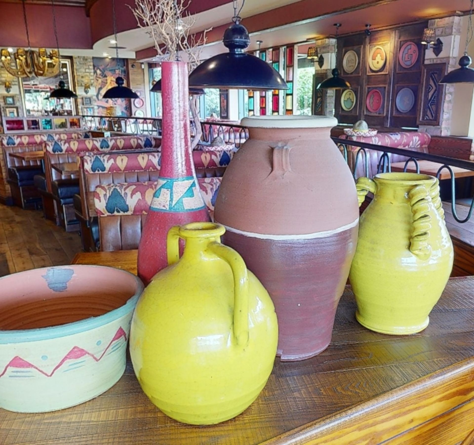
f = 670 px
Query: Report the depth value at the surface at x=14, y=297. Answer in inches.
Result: I'd say 56.9 in.
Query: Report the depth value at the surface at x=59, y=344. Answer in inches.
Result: I'd say 51.0 in.
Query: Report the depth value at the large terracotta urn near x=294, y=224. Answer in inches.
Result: I'd say 53.6 in.
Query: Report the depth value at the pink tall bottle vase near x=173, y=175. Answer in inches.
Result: I'd say 58.5 in.
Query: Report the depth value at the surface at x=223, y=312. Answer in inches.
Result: I'd say 50.1 in.
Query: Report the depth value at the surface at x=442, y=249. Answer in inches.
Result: I'd say 58.9 in.
